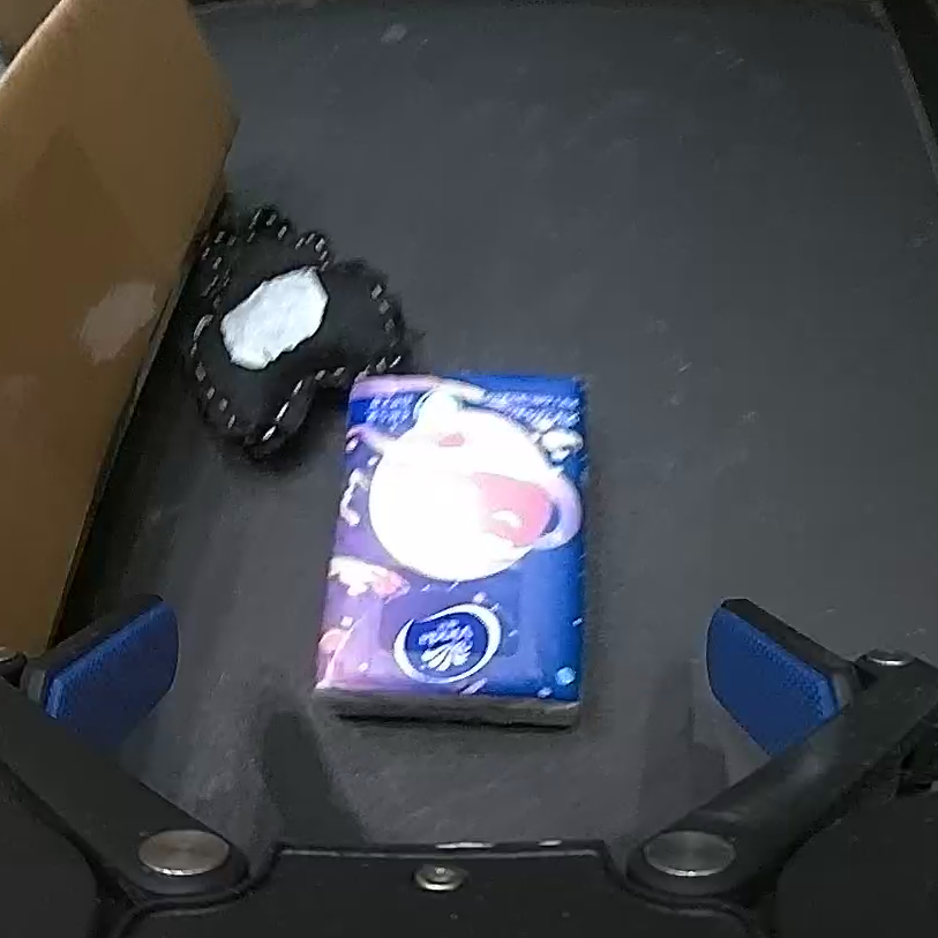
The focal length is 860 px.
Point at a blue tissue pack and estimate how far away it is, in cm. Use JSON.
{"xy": [457, 547], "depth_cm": 16.8}
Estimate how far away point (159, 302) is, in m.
0.208
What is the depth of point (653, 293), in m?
0.222
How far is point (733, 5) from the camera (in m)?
0.286
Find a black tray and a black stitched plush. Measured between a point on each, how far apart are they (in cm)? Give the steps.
Black tray: pixel (706, 190), depth ≈ 23.8 cm
Black stitched plush: pixel (291, 328), depth ≈ 20.8 cm
Offset in the image plane ≈ 12.3 cm
Depth offset = 23.8 - 20.8 = 3.0 cm
Distance = √(offset in the image plane² + depth offset²) = √(12.3² + 3.0²) = 12.7 cm
